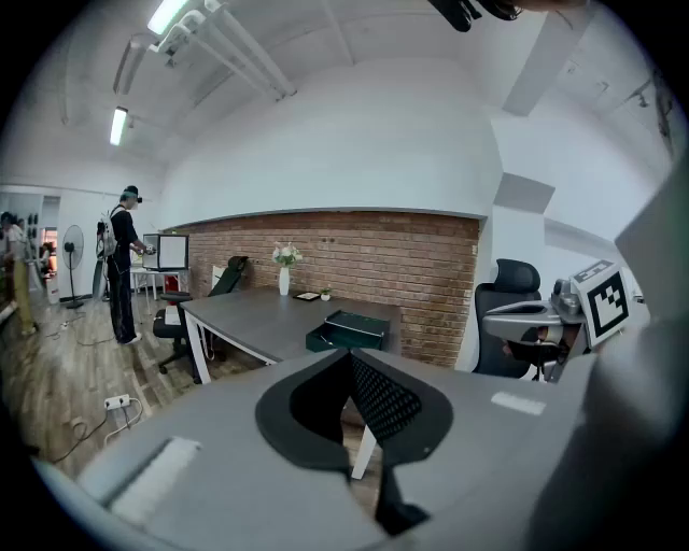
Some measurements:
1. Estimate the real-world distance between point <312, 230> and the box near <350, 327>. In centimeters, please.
About 91.3 cm apart.
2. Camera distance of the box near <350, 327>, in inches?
Around 23.3 in.
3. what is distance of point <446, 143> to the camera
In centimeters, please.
Estimated at 79.4 cm.
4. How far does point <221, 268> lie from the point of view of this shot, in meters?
Somewhere near 1.644 m.
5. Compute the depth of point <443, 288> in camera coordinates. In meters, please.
1.014 m or so.
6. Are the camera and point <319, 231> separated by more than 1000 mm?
Yep
